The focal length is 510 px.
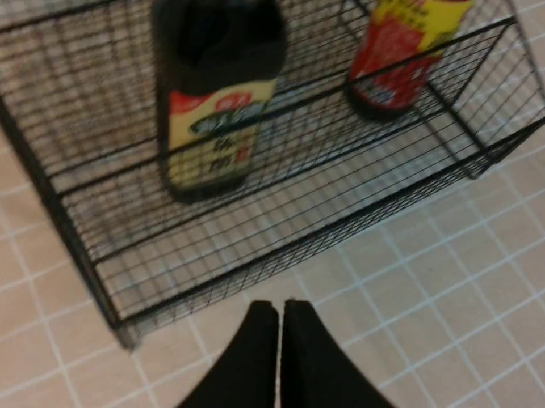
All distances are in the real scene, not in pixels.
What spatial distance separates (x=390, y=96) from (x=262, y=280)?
0.616 feet

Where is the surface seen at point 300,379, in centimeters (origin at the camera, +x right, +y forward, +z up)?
(0.5, 8.6, -3.0)

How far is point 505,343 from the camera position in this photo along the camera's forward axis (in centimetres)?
44.9

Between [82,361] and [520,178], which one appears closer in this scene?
[82,361]

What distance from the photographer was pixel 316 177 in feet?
1.57

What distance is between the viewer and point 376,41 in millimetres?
409

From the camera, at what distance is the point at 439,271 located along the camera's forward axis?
465 mm

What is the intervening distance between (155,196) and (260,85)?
181 mm

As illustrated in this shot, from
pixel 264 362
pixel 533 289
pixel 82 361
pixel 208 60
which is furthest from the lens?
pixel 533 289

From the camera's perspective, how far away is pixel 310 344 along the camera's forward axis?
9.2 cm

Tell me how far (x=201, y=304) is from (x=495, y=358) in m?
0.26

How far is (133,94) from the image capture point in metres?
0.47

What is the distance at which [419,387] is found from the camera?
417 millimetres

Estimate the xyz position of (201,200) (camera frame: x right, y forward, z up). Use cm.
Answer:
(-5.7, 41.1, 0.2)

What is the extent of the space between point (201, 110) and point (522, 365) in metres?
0.35

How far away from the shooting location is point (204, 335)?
1.317ft

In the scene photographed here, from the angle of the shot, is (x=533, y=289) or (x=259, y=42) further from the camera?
(x=533, y=289)

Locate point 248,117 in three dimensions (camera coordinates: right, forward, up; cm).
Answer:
(-1.5, 31.9, 5.4)

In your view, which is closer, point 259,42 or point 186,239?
point 259,42

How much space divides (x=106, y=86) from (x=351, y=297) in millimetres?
289

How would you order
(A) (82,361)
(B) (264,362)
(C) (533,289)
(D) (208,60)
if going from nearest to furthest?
(B) (264,362)
(D) (208,60)
(A) (82,361)
(C) (533,289)

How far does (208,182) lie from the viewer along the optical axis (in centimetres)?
38.0

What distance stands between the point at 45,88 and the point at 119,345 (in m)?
0.24
